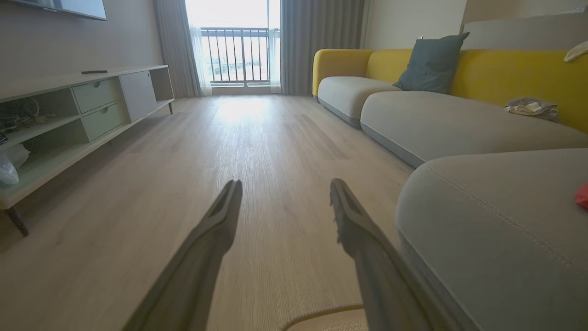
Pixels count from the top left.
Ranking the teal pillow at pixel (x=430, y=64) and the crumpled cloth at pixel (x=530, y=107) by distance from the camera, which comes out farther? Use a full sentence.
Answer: In terms of distance to the camera, between the teal pillow at pixel (x=430, y=64) and the crumpled cloth at pixel (x=530, y=107) the larger belongs to the teal pillow.
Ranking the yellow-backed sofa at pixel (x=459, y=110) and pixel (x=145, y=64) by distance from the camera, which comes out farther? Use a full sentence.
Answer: In terms of distance to the camera, between the yellow-backed sofa at pixel (x=459, y=110) and pixel (x=145, y=64) the larger belongs to pixel (x=145, y=64).
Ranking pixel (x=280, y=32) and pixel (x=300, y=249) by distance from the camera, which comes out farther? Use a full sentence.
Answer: In terms of distance to the camera, between pixel (x=280, y=32) and pixel (x=300, y=249) the larger belongs to pixel (x=280, y=32).
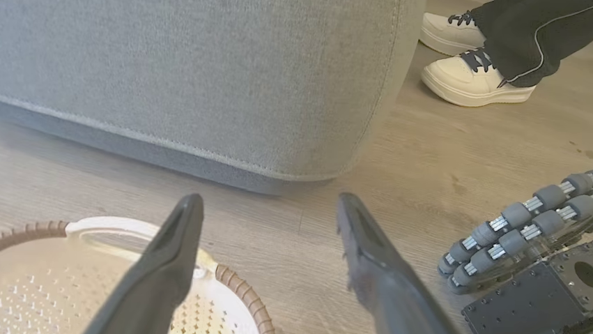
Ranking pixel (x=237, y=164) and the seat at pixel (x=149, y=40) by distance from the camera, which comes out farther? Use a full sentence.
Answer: In terms of distance to the camera, between pixel (x=237, y=164) and the seat at pixel (x=149, y=40) the larger belongs to pixel (x=237, y=164).
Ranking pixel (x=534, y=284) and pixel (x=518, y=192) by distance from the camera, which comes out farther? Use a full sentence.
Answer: In terms of distance to the camera, between pixel (x=534, y=284) and pixel (x=518, y=192) the larger belongs to pixel (x=518, y=192).
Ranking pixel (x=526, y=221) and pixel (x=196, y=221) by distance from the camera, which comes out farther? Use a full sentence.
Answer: In terms of distance to the camera, between pixel (x=526, y=221) and pixel (x=196, y=221) the larger belongs to pixel (x=526, y=221).
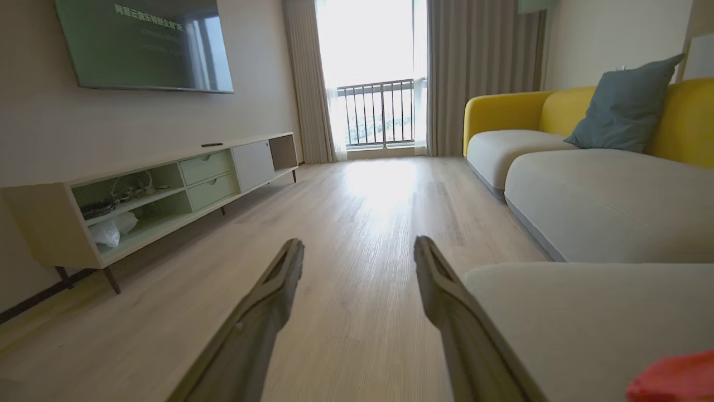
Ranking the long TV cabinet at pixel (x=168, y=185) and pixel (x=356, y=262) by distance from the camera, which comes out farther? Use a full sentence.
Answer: In terms of distance to the camera, between the long TV cabinet at pixel (x=168, y=185) and pixel (x=356, y=262) the larger belongs to the long TV cabinet at pixel (x=168, y=185).
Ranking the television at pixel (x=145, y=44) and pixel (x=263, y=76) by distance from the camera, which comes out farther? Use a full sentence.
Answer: In terms of distance to the camera, between the television at pixel (x=145, y=44) and pixel (x=263, y=76) the larger belongs to pixel (x=263, y=76).
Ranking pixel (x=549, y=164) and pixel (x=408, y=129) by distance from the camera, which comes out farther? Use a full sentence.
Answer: In terms of distance to the camera, between pixel (x=549, y=164) and pixel (x=408, y=129) the larger belongs to pixel (x=408, y=129).
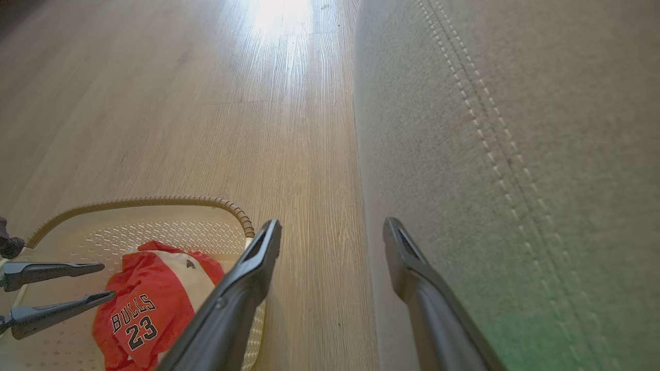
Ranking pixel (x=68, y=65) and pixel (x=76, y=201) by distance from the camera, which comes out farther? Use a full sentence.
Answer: In terms of distance to the camera, between pixel (x=68, y=65) and pixel (x=76, y=201) the larger belongs to pixel (x=68, y=65).
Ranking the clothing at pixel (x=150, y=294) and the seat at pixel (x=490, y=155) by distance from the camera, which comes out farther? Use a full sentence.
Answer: In terms of distance to the camera, between the clothing at pixel (x=150, y=294) and the seat at pixel (x=490, y=155) the larger belongs to the clothing.
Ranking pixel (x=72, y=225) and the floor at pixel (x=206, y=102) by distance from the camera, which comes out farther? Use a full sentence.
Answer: In terms of distance to the camera, between pixel (x=72, y=225) and the floor at pixel (x=206, y=102) the larger belongs to the floor at pixel (x=206, y=102).
